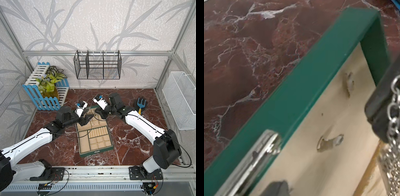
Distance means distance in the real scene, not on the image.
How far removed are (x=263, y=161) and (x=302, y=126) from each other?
0.048 m

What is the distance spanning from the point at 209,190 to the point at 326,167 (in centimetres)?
9.1

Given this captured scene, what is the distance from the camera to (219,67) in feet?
1.389

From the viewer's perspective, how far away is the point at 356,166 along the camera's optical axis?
0.751ft

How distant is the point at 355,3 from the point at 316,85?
39.6 centimetres

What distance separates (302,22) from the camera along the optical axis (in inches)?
18.31

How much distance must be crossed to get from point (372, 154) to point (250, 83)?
0.218 metres

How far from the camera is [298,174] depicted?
170 millimetres

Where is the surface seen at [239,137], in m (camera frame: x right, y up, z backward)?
(-0.026, -0.015, -0.131)

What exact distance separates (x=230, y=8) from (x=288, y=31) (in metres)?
0.120

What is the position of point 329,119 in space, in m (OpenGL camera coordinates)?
(0.020, -0.013, -0.185)

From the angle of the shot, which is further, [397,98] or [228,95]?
[228,95]

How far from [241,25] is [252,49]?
0.058 meters

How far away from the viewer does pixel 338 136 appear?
0.649 ft

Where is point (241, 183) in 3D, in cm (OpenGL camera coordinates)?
(-2.1, -2.9, -11.5)

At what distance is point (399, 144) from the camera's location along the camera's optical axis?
103 mm

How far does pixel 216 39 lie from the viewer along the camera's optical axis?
45.5cm

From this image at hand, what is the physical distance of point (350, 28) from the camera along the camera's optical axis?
0.165 metres

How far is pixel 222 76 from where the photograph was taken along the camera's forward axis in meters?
0.415
